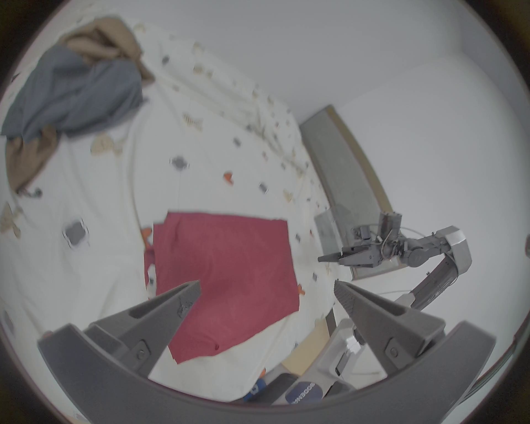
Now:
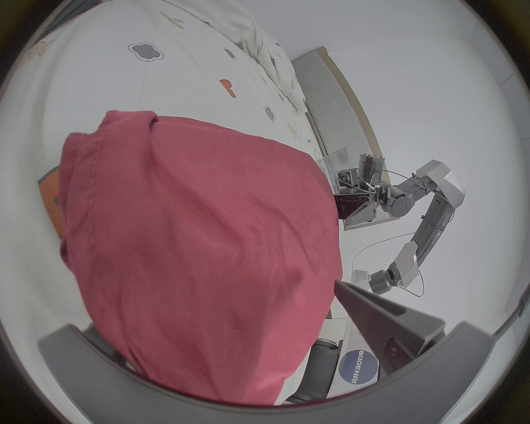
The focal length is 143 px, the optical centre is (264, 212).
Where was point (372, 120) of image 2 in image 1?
[377, 169]
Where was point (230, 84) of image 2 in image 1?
[231, 175]
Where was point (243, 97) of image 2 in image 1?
[241, 182]
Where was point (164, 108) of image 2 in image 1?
[190, 203]
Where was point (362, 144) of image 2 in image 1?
[367, 198]
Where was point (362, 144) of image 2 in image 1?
[367, 197]
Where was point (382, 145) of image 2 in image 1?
[389, 192]
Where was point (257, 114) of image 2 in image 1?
[250, 192]
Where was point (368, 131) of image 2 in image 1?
[372, 181]
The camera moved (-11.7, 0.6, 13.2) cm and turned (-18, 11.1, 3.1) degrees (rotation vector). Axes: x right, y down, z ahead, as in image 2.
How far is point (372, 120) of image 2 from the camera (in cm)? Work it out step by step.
Match in image 1: (377, 169)
Lens distortion: too large to triangulate
Estimated depth ≈ 80.2 cm
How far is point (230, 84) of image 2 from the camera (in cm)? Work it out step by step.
Match in image 1: (231, 175)
Lens distortion: too large to triangulate
Estimated depth ≈ 19.7 cm
